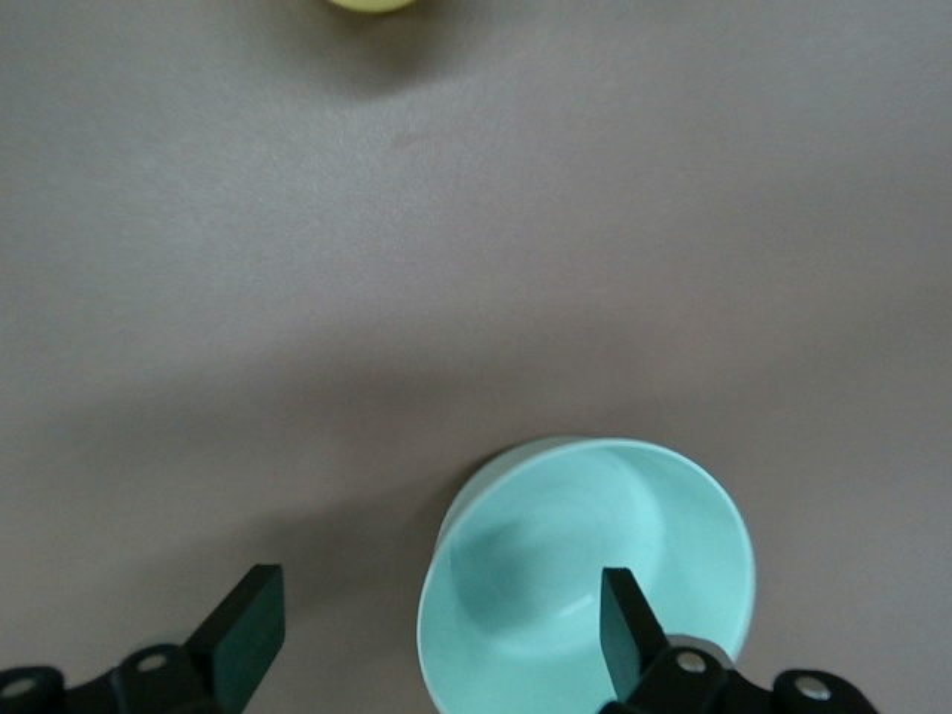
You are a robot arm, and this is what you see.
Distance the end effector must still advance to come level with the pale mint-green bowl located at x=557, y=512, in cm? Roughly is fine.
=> 7
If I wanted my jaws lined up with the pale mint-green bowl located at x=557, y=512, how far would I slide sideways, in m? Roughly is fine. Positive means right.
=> +0.04
